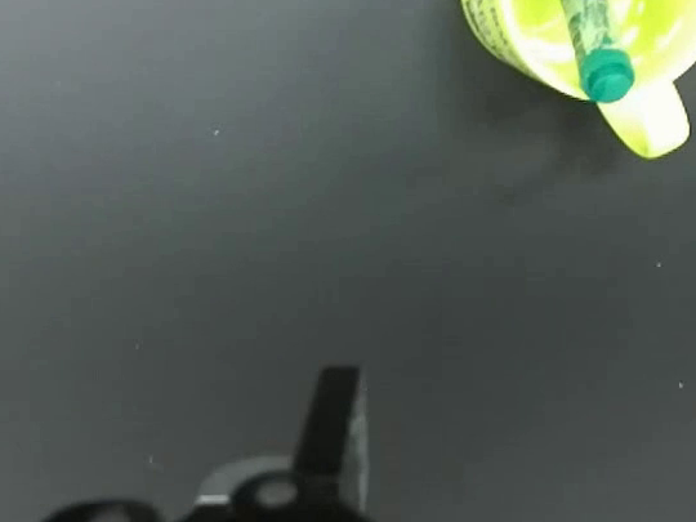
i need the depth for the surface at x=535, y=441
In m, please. 0.496 meters
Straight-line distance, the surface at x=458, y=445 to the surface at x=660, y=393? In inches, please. 4.4 inches
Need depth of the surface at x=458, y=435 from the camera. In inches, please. 19.4 inches
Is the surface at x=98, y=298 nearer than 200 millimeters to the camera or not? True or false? False
